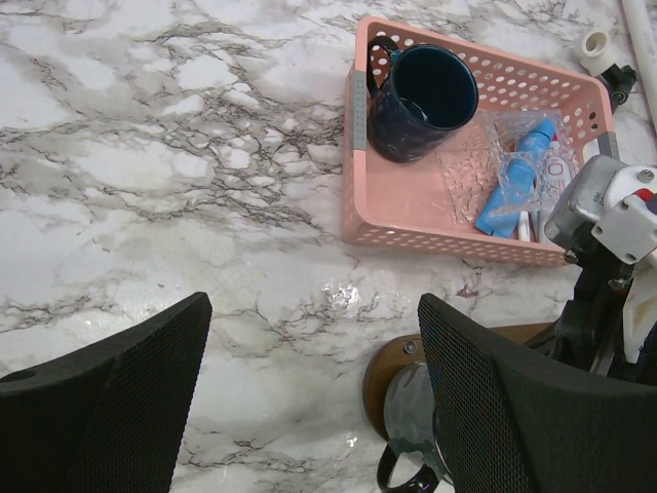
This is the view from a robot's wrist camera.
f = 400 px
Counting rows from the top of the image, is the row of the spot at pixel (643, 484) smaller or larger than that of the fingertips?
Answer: Larger
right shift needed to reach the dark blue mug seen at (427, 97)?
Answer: Yes
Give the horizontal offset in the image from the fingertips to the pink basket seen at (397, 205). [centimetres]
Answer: right: 7.7
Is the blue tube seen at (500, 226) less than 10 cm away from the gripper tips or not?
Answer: No
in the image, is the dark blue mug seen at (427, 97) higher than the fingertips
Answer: Yes
